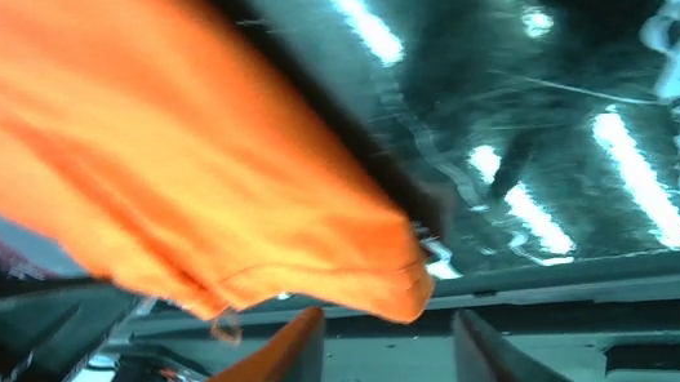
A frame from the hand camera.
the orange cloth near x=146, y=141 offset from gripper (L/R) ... 7.0 centimetres to the left
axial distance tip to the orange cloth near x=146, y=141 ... 3.8 centimetres
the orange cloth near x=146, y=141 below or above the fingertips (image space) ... above
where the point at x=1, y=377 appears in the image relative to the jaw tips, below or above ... below
